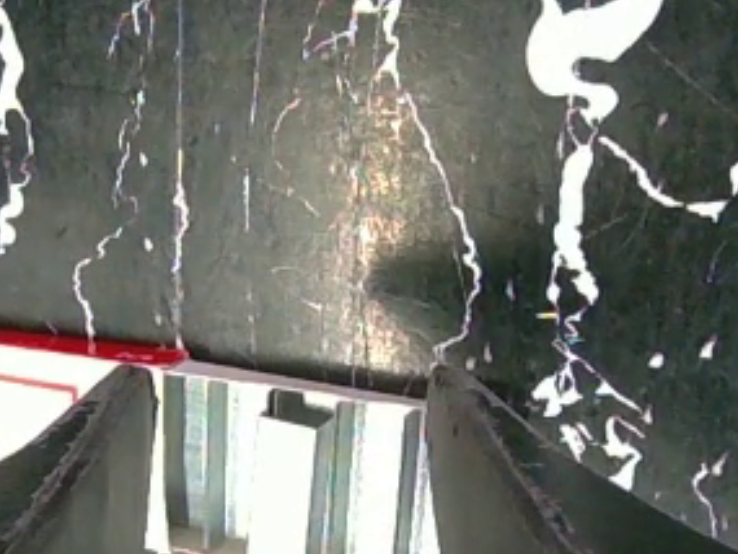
From the camera, the surface at (172, 252) is more distant than the surface at (464, 45) by 0.028 m.
Measured in 3D, the distance from the surface at (22, 493) to the surface at (552, 462) is 0.053 m.
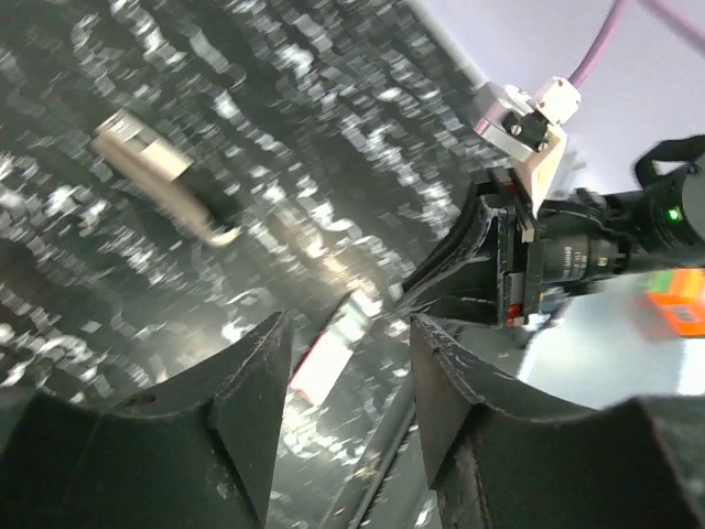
From the camera, the surface at (350, 147) is more distant than the surface at (673, 267) by 0.277 m.
Measured in 3D, the distance from the surface at (673, 267) to the surface at (542, 212) is 0.086 m.
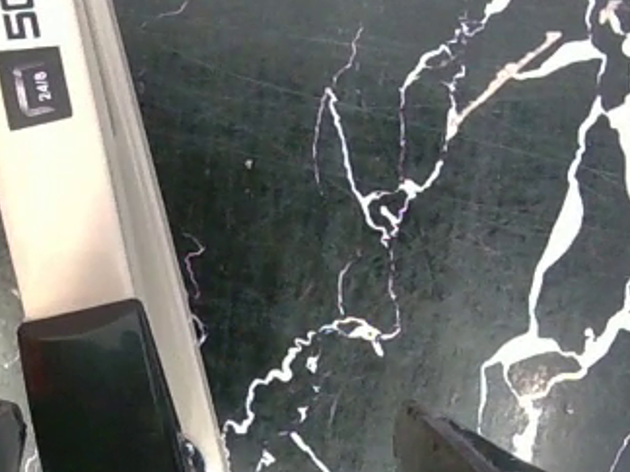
Measured in 3D, the distance from the surface at (327, 177) to the surface at (212, 12) is 0.049 m.
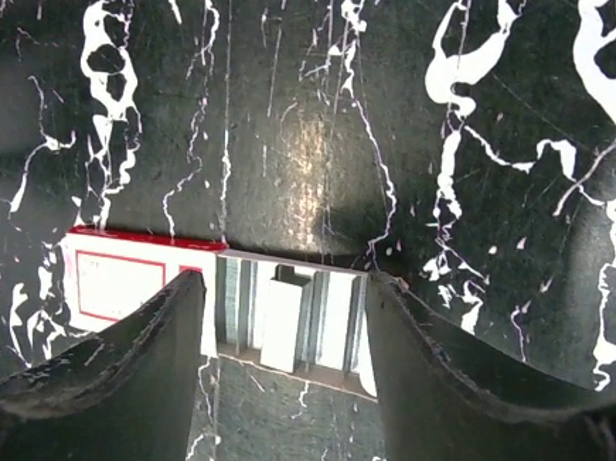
Measured in 3D, the distance from the surface at (286, 333) to the surface at (545, 85) is 0.110 m.
